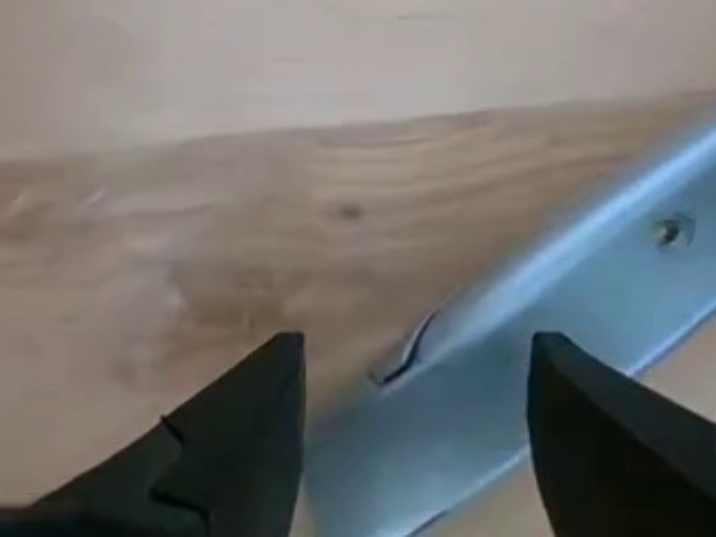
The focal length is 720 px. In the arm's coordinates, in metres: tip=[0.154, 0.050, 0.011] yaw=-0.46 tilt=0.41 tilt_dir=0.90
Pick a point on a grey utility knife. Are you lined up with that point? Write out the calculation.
Grey utility knife: pixel (641, 267)
Going straight down, the gripper lands at: (393, 346)
Gap right in the picture ~ 0.046 m
Gap up in the picture ~ 0.014 m
Picture right, in the arm's axes = (cos(yaw), sin(yaw)) = (cos(-0.46), sin(-0.46)) = (0.896, -0.444)
Picture up, in the arm's axes = (-sin(yaw), cos(yaw)) = (0.444, 0.896)
Move = gap right * picture right + gap up * picture up = 0.046 * (0.896, -0.444) + 0.014 * (0.444, 0.896) = (0.047, -0.008) m
Target = tip + move = (0.154, 0.050) + (0.047, -0.008) = (0.201, 0.042) m
Length of the move = sqrt(0.047**2 + (-0.008)**2) = 0.048 m
Lined up (within 0.02 m)? 0.048 >= 0.02, so no
